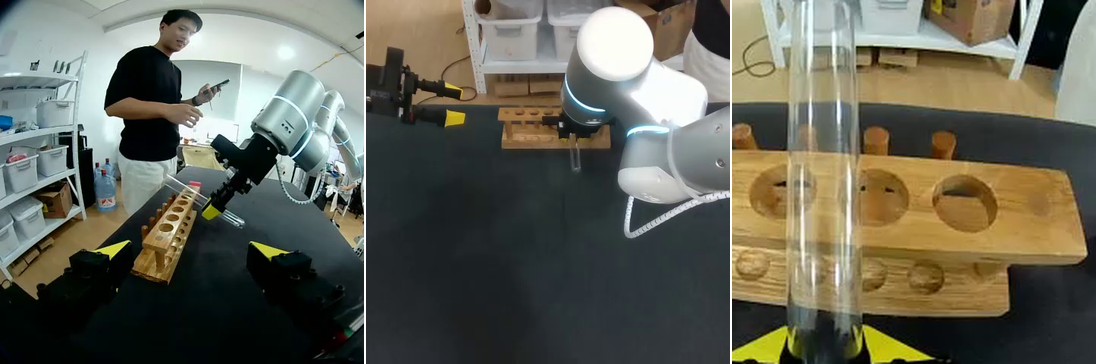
Query: Which of the two, the point at <883, 159> or the point at <960, 340>, is further from the camera?
Result: point at <960, 340>
Query: the depth at the point at <845, 226>, in cm? Leave out the unit.
Result: 9.1
Query: Which one is more in the foreground, the wooden rack seen at <1014, 231> or the point at <991, 115>?
Result: wooden rack seen at <1014, 231>
